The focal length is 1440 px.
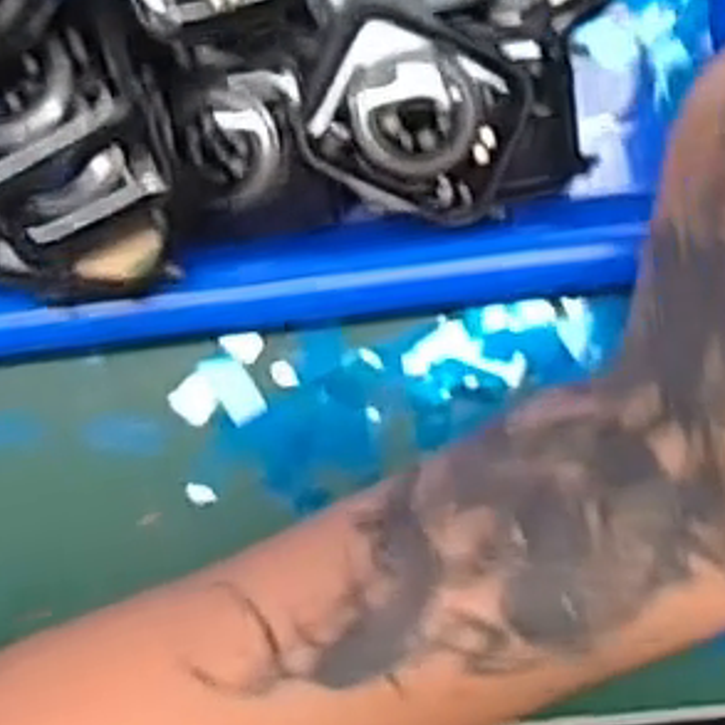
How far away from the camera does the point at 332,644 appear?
0.252m

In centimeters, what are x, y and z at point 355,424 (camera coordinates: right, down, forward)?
(-0.2, 1.4, 32.0)

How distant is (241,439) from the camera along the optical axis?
0.321 metres

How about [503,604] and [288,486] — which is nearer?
[503,604]

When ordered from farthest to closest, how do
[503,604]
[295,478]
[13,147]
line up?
[295,478] → [13,147] → [503,604]

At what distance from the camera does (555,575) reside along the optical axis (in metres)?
0.244

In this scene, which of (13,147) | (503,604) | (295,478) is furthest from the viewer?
(295,478)

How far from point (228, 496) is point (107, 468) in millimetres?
28

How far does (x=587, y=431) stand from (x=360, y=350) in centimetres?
7.8

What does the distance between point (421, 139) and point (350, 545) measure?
0.081 meters

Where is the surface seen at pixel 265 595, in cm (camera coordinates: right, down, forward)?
(-1.8, 4.3, 26.6)

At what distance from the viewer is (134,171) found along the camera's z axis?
28.6cm

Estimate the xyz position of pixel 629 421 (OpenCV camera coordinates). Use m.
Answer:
(0.046, 0.010, 0.244)

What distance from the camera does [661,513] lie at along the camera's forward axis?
0.787ft

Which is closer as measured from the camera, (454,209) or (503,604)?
(503,604)

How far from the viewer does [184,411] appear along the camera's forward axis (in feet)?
1.045

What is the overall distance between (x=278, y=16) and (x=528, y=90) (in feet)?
0.179

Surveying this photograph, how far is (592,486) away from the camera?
0.811ft

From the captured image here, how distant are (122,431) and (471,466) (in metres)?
0.092

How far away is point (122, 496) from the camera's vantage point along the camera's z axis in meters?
0.326

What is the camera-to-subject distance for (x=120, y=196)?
0.285m

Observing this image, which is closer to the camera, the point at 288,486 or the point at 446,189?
the point at 446,189

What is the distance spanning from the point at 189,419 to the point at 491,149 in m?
0.090
